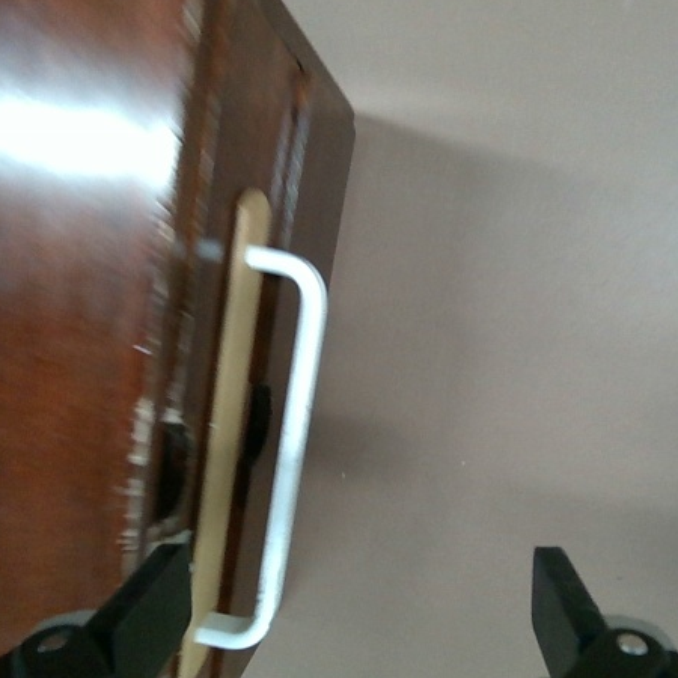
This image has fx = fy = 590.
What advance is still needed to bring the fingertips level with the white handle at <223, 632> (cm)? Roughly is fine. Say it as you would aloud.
seven centimetres
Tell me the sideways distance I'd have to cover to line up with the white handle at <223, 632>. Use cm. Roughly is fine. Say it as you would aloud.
left: six centimetres
